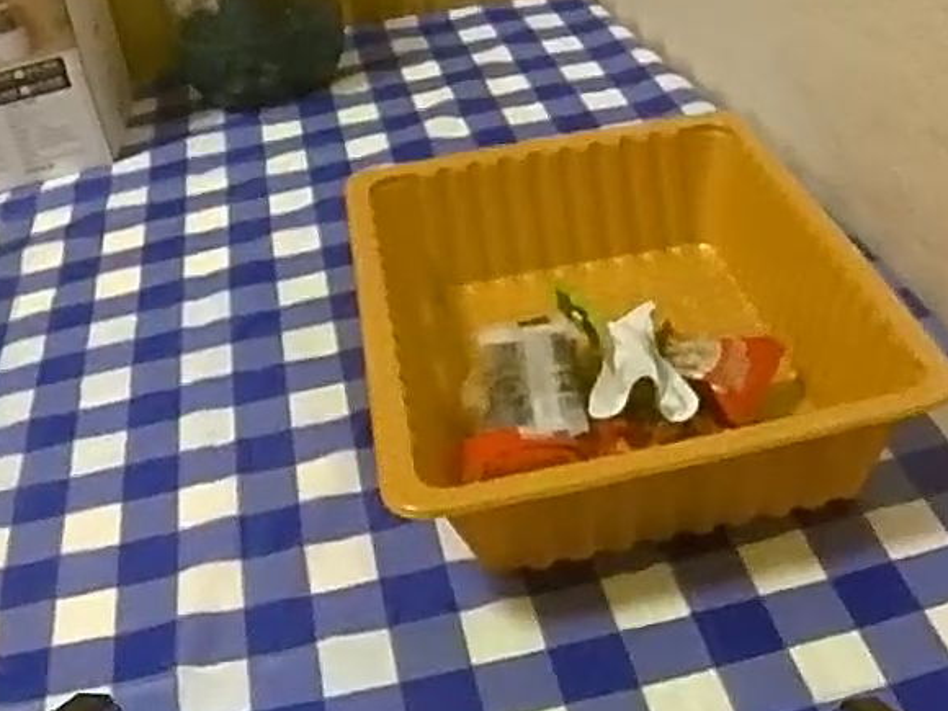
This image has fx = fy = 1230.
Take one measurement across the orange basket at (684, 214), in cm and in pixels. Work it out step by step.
True size: about 21.4 cm
Edges: (368, 384), (889, 288)
Apparent size = sqrt((889 - 368)^2 + (384 - 288)^2) = 530 px
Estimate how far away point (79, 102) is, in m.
0.81
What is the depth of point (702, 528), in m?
0.47
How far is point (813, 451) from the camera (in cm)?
43.7
